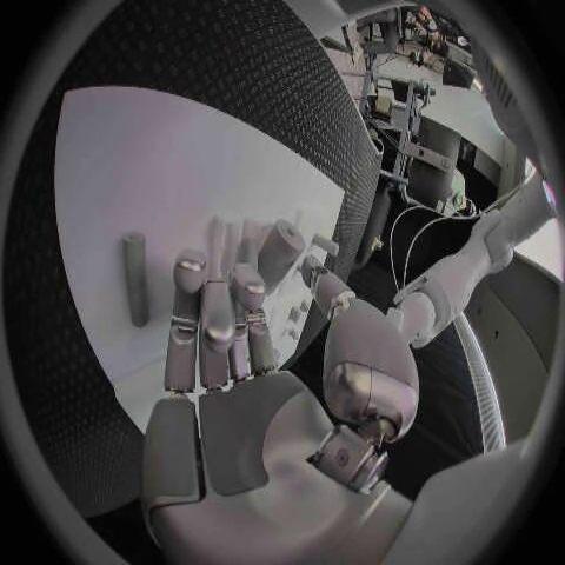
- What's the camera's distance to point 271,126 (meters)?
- 0.134 m
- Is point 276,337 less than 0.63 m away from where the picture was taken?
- Yes
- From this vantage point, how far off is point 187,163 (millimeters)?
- 92 mm
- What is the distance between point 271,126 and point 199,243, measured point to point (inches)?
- 4.6 in
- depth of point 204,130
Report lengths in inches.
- 3.5 in
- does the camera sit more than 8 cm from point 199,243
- Yes
